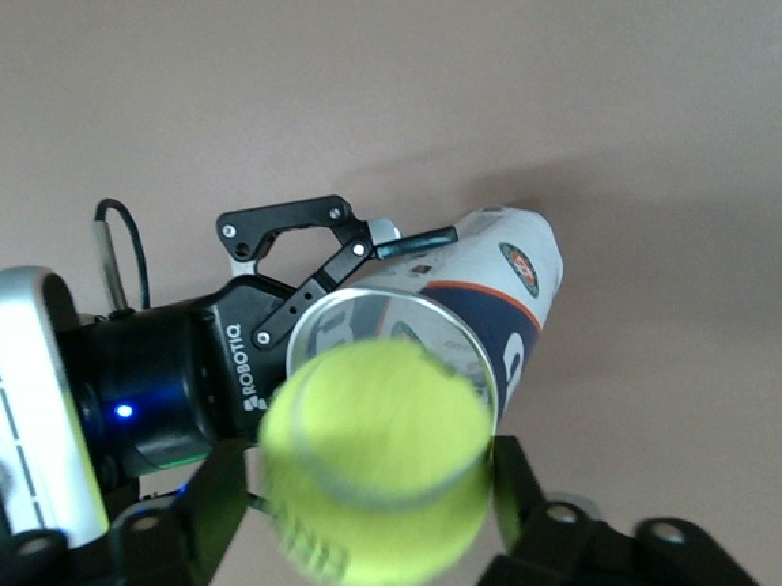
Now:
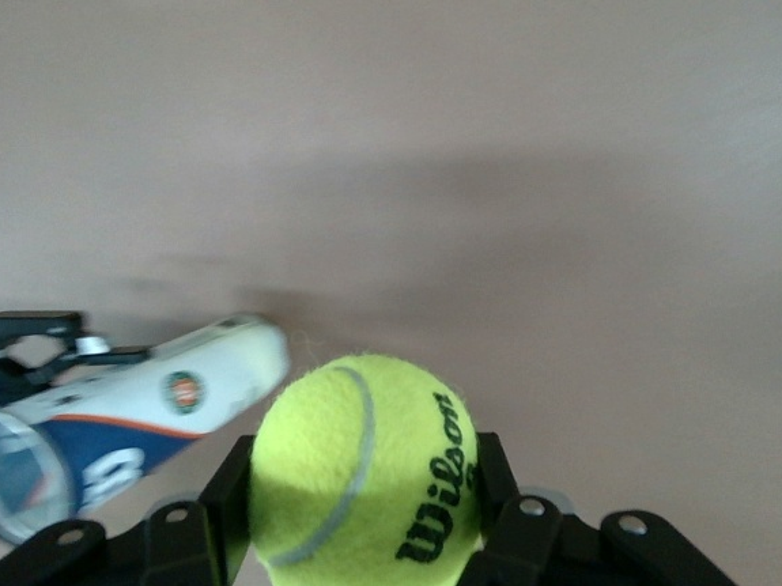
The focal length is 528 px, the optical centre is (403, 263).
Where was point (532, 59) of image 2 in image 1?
out of view
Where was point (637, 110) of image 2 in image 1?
out of view
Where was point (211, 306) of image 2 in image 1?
[430, 218]
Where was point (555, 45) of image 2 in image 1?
out of view
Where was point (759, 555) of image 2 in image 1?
out of view
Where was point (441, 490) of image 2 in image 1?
moved
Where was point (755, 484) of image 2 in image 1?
out of view
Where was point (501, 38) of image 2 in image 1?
out of view
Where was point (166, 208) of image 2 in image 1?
[350, 108]
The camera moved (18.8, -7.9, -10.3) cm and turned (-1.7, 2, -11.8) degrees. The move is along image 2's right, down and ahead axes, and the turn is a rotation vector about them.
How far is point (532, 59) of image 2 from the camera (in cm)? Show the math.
In image 1: out of view, so can't triangulate
Depth by eye ≈ 33.3 cm
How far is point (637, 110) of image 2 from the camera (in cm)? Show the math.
In image 1: out of view, so can't triangulate
Depth by eye ≈ 31.5 cm
